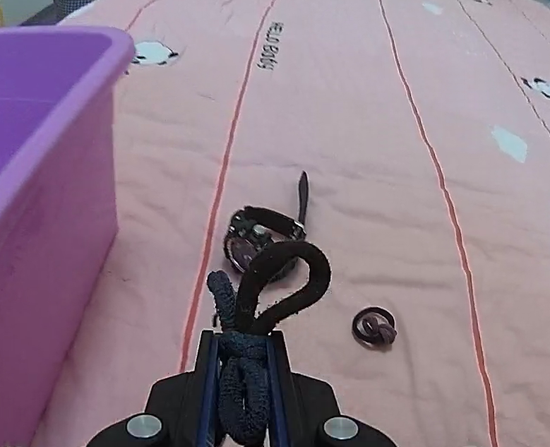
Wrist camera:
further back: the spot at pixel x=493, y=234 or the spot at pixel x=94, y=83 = spot at pixel x=493, y=234
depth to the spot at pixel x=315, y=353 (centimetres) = 32.6
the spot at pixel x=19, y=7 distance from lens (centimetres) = 187.9
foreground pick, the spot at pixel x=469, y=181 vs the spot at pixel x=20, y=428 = spot at pixel x=20, y=428
